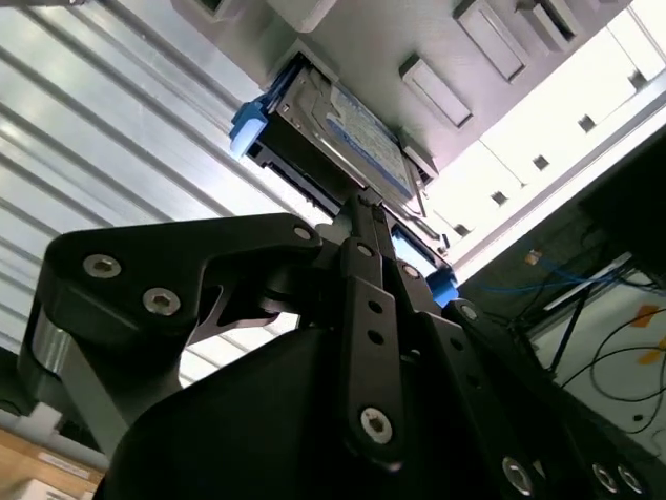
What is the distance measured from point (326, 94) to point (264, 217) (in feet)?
0.438

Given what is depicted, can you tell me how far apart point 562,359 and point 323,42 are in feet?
4.597

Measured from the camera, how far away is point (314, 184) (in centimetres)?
16.8

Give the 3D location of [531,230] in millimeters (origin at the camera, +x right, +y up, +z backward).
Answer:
(591, 58, -1238)

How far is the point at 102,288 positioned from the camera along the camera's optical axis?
2.78 inches

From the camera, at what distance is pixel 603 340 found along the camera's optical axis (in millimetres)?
1290

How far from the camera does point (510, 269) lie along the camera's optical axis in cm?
131.1

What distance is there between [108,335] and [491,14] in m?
0.276

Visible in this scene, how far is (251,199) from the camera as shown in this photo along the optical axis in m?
0.342

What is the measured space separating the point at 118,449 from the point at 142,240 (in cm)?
4.3

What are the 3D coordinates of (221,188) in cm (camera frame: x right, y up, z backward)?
(-9.1, 5.0, -33.8)

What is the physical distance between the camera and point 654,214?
1.028 metres

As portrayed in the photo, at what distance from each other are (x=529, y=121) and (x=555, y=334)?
121.0 centimetres

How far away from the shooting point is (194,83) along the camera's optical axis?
29.5cm

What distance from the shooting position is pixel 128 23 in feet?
0.904

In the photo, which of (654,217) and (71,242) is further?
(654,217)

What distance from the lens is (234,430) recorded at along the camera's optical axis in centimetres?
6.2

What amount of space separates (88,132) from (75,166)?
34mm

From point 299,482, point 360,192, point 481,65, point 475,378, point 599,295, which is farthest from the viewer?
point 599,295

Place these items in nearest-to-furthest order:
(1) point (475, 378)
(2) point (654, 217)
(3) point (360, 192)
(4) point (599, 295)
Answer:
(1) point (475, 378) → (3) point (360, 192) → (2) point (654, 217) → (4) point (599, 295)

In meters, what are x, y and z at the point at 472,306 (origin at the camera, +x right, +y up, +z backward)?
(0.042, -0.017, -0.124)

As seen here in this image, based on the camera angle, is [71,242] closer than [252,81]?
Yes

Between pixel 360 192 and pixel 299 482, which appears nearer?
pixel 299 482
